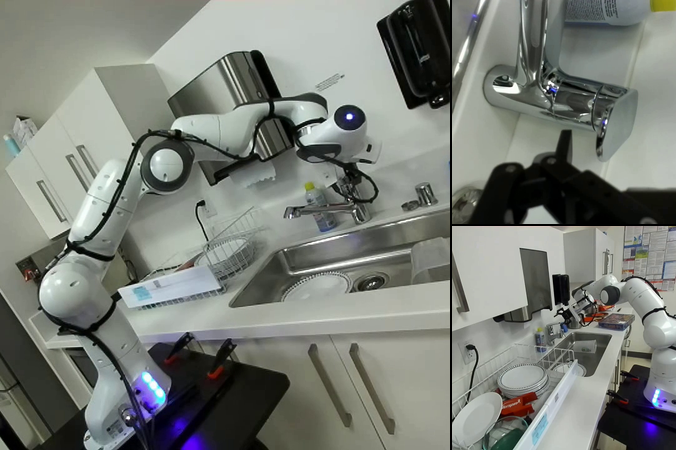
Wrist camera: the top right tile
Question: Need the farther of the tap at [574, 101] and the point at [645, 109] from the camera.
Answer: The point at [645, 109] is more distant.

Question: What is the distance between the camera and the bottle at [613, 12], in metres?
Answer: 0.257 m, roughly.

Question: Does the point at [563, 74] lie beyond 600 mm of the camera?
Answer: No

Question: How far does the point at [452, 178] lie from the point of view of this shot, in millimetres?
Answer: Close to 290 mm.

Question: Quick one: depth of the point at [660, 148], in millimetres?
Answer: About 262 mm.

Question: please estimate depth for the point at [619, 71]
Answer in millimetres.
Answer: Roughly 296 mm from the viewpoint.

